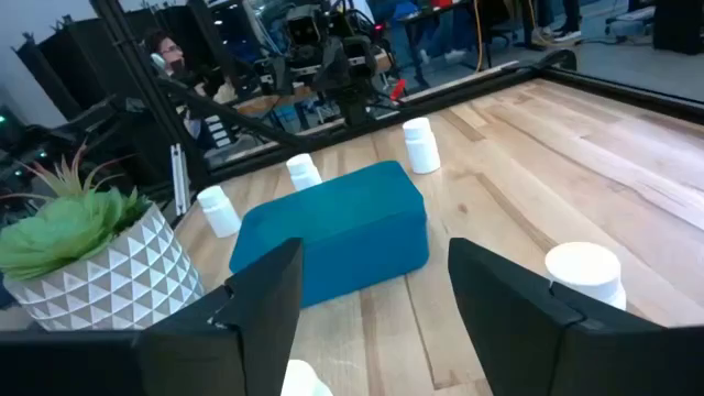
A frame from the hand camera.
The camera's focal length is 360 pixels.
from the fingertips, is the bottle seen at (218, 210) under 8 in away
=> no
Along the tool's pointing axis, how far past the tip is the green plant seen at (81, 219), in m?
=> 0.175 m
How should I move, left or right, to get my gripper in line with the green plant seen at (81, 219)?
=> left
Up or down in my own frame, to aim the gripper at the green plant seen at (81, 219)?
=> down
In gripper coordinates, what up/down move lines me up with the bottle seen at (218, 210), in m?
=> down by 0.144 m
